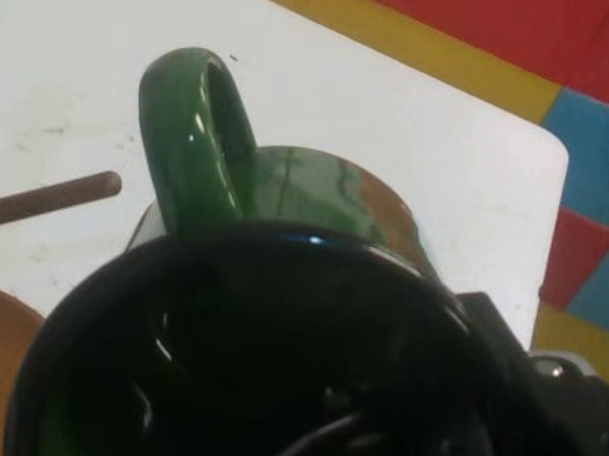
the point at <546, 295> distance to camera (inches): 46.8
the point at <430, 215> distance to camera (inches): 24.6
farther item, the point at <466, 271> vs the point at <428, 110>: point at <428, 110>
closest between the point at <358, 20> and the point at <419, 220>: point at <419, 220>
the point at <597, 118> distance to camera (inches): 39.8
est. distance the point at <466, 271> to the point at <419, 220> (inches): 1.9
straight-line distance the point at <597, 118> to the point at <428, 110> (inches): 14.8
